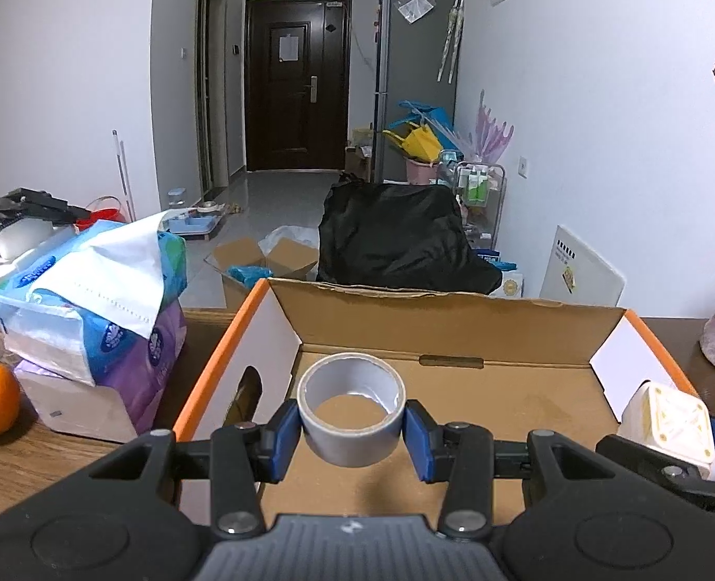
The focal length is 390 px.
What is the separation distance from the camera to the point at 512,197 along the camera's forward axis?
165.2cm

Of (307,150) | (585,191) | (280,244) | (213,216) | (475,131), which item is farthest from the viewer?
(307,150)

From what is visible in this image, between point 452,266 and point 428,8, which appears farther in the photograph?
point 428,8

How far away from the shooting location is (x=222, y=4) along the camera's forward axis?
9.368ft

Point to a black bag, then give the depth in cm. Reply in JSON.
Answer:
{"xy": [397, 237], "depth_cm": 131.4}

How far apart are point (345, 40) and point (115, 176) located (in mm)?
2905

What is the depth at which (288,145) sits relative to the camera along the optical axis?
4.224 meters

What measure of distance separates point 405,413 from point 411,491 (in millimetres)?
119

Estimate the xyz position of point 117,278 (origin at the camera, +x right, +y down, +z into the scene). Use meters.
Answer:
(-0.159, -0.010, 0.223)

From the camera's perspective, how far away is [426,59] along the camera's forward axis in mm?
2343

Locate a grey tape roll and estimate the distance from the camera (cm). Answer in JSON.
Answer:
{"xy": [350, 409], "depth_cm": 28.0}

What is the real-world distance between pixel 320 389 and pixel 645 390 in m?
0.144

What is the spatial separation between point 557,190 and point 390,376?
138.1 centimetres

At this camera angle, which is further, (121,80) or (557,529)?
(121,80)

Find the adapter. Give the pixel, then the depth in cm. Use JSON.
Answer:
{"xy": [667, 429], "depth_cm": 11.1}

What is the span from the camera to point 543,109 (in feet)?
4.314

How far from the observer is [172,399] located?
0.905 feet

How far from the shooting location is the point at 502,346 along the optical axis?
0.321 meters

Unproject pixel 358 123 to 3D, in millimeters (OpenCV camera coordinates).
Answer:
(9, -1904, 4154)

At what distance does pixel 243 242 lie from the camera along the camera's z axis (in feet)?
5.919

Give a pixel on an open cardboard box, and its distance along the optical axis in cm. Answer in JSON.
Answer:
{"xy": [439, 325], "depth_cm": 31.7}
